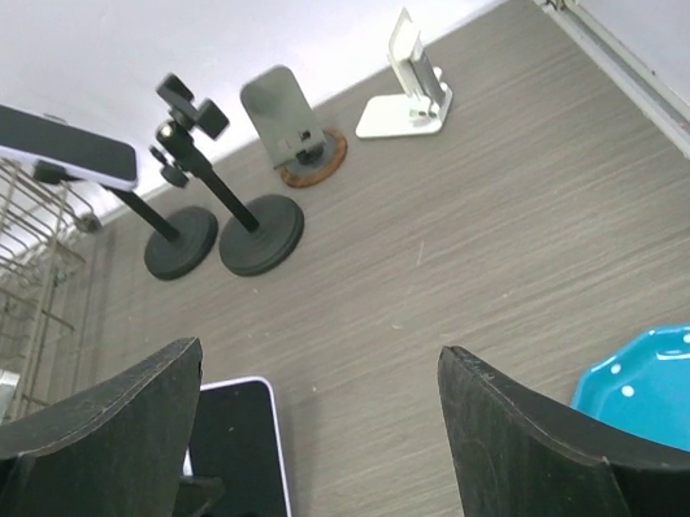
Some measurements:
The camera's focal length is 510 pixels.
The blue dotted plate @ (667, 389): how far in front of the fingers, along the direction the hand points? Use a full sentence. Looking down the gripper's axis, the fingertips are behind the blue dotted plate @ (667, 389) by 8.8 cm.
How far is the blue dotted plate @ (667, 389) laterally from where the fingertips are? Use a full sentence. Seen from the wrist camera, the blue dotted plate @ (667, 389) is offset from the fingertips by 23.0 cm right.
